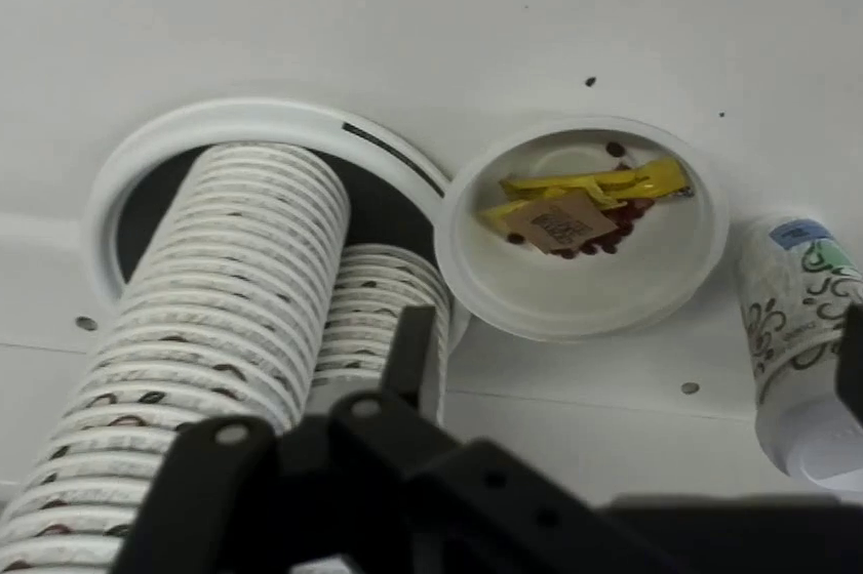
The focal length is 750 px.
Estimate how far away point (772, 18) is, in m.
0.377
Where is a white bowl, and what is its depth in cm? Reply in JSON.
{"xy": [558, 299], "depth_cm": 46.4}
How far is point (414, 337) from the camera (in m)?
0.140
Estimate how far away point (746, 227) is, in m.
0.461
